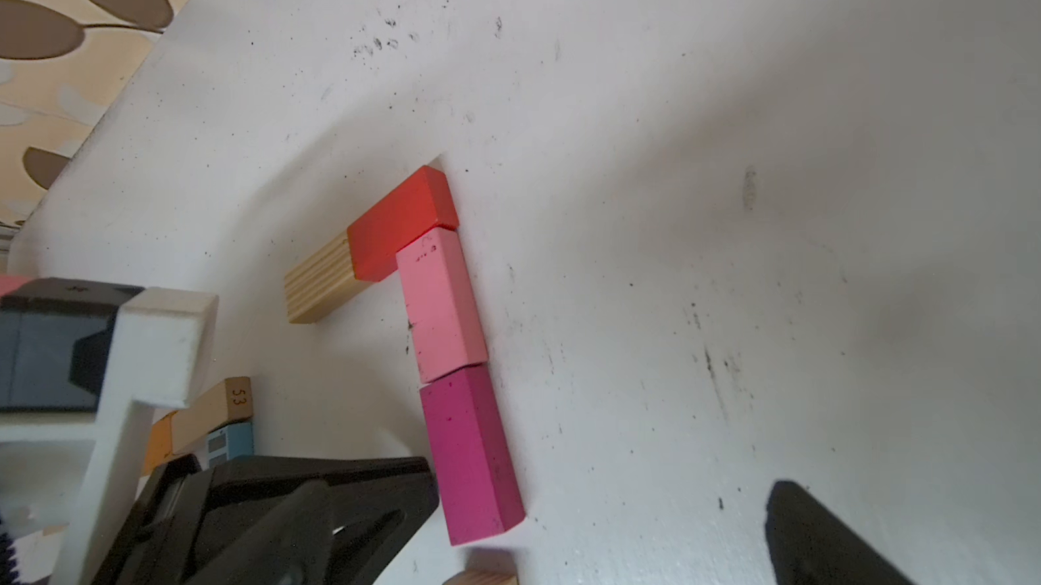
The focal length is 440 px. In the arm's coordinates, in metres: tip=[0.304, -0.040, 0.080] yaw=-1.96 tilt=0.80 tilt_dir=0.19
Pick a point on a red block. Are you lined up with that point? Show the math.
Red block: at (402, 223)
Going straight down, the gripper lands at: (647, 444)
Offset right in the picture ≈ -0.112 m
Offset up in the picture ≈ 0.088 m
Picture right, in the arm's axes = (cos(yaw), sin(yaw)) = (cos(-1.96), sin(-1.96)) = (-0.379, -0.925)
Picture up, in the arm's axes = (-sin(yaw), cos(yaw)) = (0.925, -0.379)
Move = offset right · picture right + offset up · picture up = -0.112 · (-0.379, -0.925) + 0.088 · (0.925, -0.379) = (0.124, 0.070) m
New position = tip + move = (0.304, -0.040) + (0.124, 0.070) = (0.428, 0.030) m
Distance to move = √(0.124² + 0.070²) = 0.142 m
Lined up (within 0.02 m)? 0.142 ≥ 0.02, so no
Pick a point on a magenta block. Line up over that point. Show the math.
Magenta block: at (471, 453)
Going straight down, the gripper lands at: (647, 444)
Offset right in the picture ≈ -0.068 m
Offset up in the picture ≈ -0.007 m
Picture right, in the arm's axes = (cos(yaw), sin(yaw)) = (cos(-1.96), sin(-1.96)) = (-0.379, -0.925)
Picture up, in the arm's axes = (-sin(yaw), cos(yaw)) = (0.925, -0.379)
Move = offset right · picture right + offset up · picture up = -0.068 · (-0.379, -0.925) + (-0.007) · (0.925, -0.379) = (0.019, 0.066) m
New position = tip + move = (0.304, -0.040) + (0.019, 0.066) = (0.323, 0.026) m
Distance to move = √(0.019² + 0.066²) = 0.069 m
Lined up to begin with (within 0.02 m)? 0.069 ≥ 0.02, so no
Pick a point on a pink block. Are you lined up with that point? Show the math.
Pink block: at (445, 305)
Going straight down, the gripper lands at: (647, 444)
Offset right in the picture ≈ -0.083 m
Offset up in the picture ≈ 0.050 m
Picture right, in the arm's axes = (cos(yaw), sin(yaw)) = (cos(-1.96), sin(-1.96)) = (-0.379, -0.925)
Picture up, in the arm's axes = (-sin(yaw), cos(yaw)) = (0.925, -0.379)
Move = offset right · picture right + offset up · picture up = -0.083 · (-0.379, -0.925) + 0.050 · (0.925, -0.379) = (0.078, 0.058) m
New position = tip + move = (0.304, -0.040) + (0.078, 0.058) = (0.382, 0.018) m
Distance to move = √(0.078² + 0.058²) = 0.097 m
Lined up (within 0.02 m)? 0.097 ≥ 0.02, so no
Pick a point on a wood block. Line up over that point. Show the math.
Wood block: at (316, 279)
Going straight down, the gripper lands at: (647, 444)
Offset right in the picture ≈ -0.180 m
Offset up in the picture ≈ 0.067 m
Picture right, in the arm's axes = (cos(yaw), sin(yaw)) = (cos(-1.96), sin(-1.96)) = (-0.379, -0.925)
Picture up, in the arm's axes = (-sin(yaw), cos(yaw)) = (0.925, -0.379)
Move = offset right · picture right + offset up · picture up = -0.180 · (-0.379, -0.925) + 0.067 · (0.925, -0.379) = (0.130, 0.141) m
New position = tip + move = (0.304, -0.040) + (0.130, 0.141) = (0.434, 0.101) m
Distance to move = √(0.130² + 0.141²) = 0.192 m
Lined up to begin with (within 0.02 m)? 0.192 ≥ 0.02, so no
